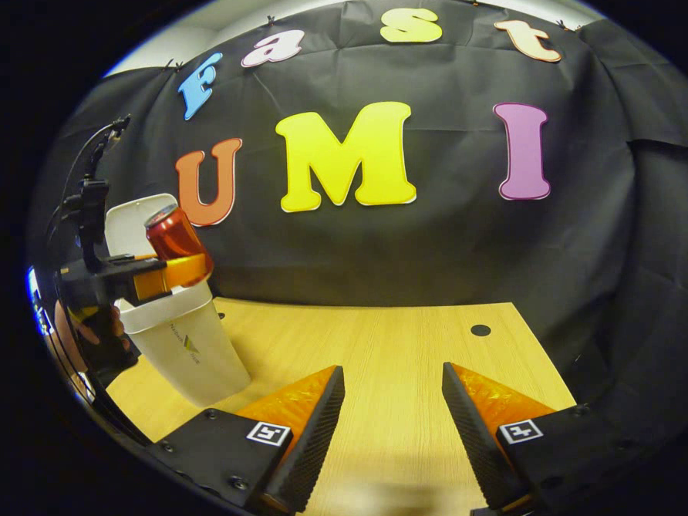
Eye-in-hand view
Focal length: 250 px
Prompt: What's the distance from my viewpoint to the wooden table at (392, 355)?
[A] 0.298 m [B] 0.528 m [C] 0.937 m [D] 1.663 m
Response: B

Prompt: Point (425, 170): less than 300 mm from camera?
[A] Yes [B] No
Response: B

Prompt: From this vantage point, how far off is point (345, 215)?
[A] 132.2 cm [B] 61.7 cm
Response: B

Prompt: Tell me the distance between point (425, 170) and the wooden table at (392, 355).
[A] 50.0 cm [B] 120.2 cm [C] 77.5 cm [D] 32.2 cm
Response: A

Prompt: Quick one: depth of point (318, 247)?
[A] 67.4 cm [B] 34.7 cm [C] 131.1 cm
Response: A

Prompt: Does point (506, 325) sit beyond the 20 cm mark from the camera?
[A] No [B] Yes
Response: B

